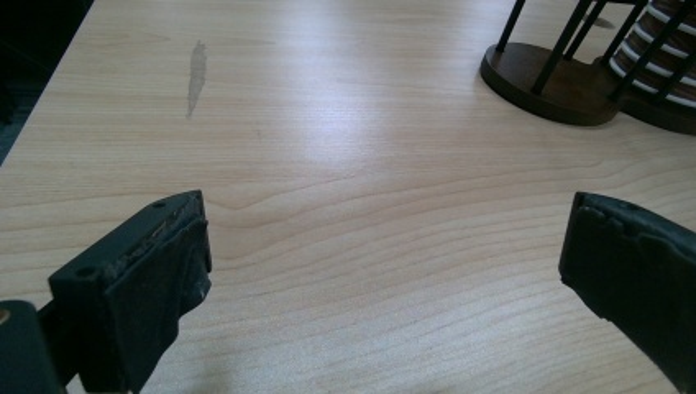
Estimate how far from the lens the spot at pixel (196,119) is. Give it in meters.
0.189 m
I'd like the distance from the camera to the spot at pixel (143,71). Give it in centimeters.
21.3 cm
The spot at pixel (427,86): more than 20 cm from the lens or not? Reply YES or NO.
YES
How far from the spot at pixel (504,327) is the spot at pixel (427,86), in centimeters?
18.0 cm
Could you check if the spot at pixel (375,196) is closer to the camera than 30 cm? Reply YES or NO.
YES
